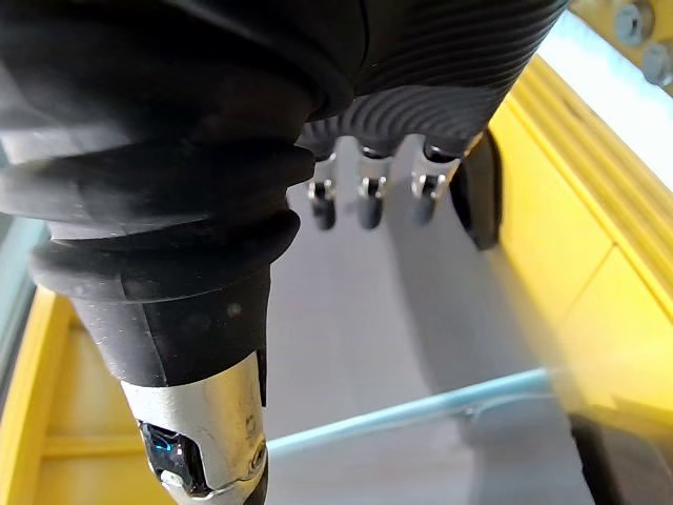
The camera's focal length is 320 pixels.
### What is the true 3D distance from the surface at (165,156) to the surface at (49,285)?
about 3.2 cm

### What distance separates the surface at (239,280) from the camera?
about 6.2 cm

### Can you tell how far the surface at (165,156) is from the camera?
about 4.6 cm

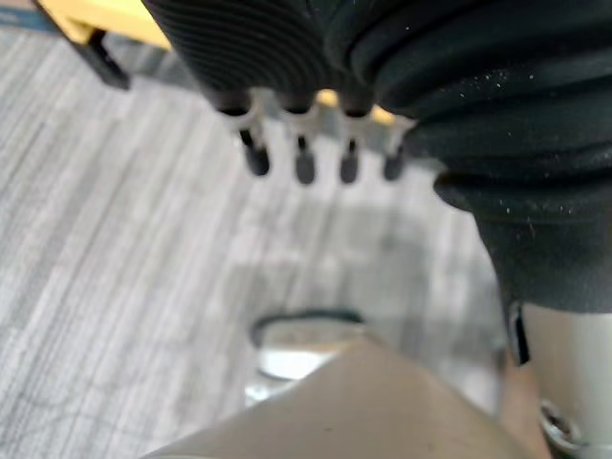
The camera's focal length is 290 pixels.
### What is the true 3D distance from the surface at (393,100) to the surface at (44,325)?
about 57.8 cm

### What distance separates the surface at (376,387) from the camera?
about 11.9 cm

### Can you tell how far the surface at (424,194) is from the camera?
about 51.7 cm

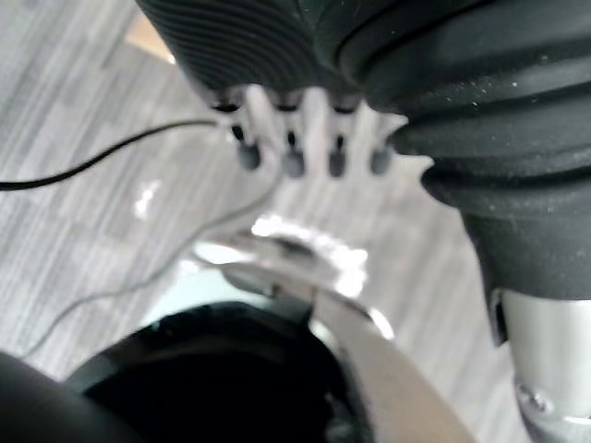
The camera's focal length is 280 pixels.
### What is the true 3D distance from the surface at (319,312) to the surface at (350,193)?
about 43.8 cm

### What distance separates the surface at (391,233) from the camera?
about 56.1 cm

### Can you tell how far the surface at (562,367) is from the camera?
about 6.3 cm

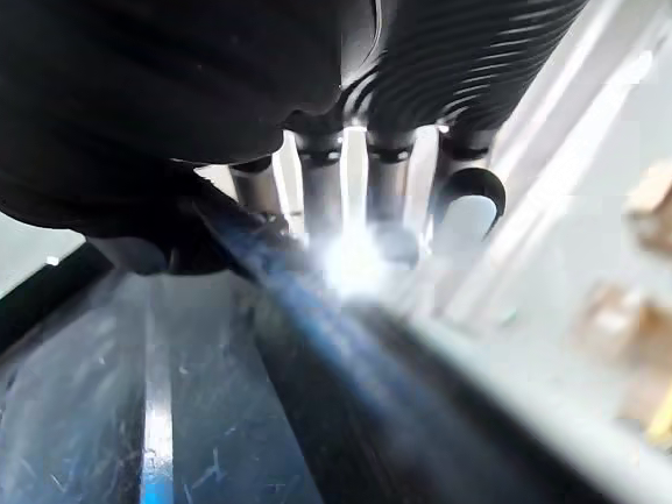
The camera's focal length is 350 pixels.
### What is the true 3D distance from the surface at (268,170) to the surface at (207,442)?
about 8.0 cm

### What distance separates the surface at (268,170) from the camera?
about 11.5 cm

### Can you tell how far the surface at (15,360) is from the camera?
about 12.8 cm

